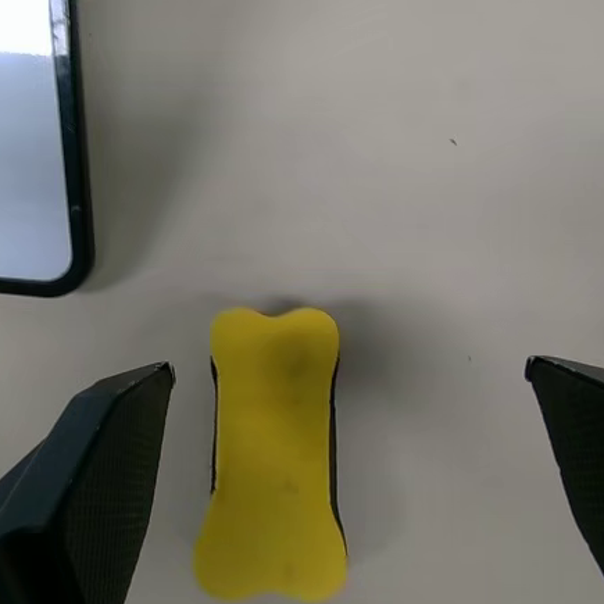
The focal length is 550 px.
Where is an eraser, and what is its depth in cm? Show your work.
Location: (272, 454)
Endpoints: (270, 315), (270, 592)
Size in pixels = 592 - 315 = 277 px
Real size: about 6.9 cm
Distance = focal length * real size / size in pixels = 550 * 6.9 / 277 = 13.7 cm
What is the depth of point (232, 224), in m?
0.155
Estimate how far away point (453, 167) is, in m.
0.156
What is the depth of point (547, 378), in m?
0.100
